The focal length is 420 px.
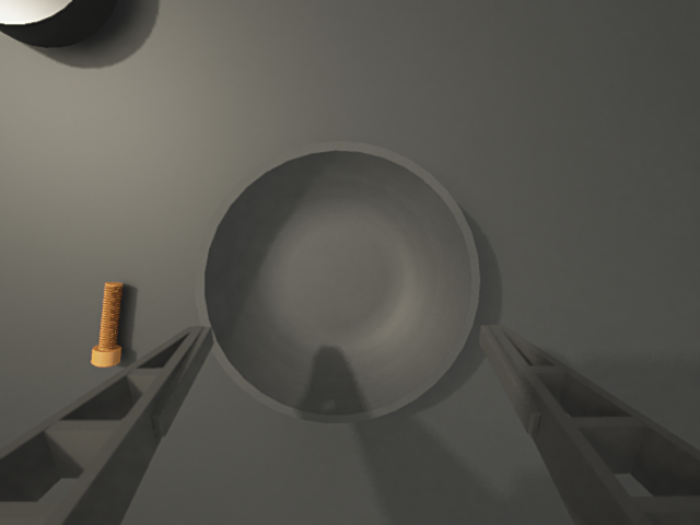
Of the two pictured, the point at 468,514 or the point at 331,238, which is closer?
the point at 331,238

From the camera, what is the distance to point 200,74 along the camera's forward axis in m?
0.154

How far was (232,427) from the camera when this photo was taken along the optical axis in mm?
170

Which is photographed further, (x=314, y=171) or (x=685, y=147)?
(x=685, y=147)

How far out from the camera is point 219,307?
14.4 centimetres

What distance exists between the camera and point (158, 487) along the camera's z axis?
0.558ft

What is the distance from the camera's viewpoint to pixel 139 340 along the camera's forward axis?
0.163 m

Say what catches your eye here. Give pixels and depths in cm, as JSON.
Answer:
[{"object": "bolt", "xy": [108, 328], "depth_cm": 15.4}]

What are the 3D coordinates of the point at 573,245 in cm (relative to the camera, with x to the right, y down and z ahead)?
(9.3, -0.7, 17.6)

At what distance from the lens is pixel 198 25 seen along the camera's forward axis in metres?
0.152

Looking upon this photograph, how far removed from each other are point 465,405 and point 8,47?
0.715 ft

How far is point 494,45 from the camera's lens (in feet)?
0.536

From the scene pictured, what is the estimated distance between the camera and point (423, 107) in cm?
16.3

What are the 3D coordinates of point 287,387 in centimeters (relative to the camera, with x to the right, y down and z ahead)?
(-2.2, 4.5, 15.1)

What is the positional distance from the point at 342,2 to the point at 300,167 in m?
0.067

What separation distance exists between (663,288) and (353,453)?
151mm

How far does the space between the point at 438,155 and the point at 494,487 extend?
145 millimetres
